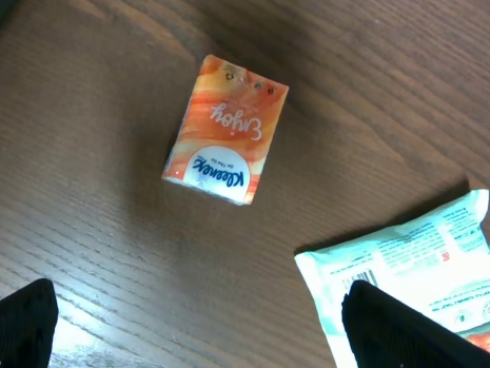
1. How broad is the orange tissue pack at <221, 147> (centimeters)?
5.1 cm.
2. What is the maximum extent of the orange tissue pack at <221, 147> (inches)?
2.9 in.
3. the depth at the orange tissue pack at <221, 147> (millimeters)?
192 mm.
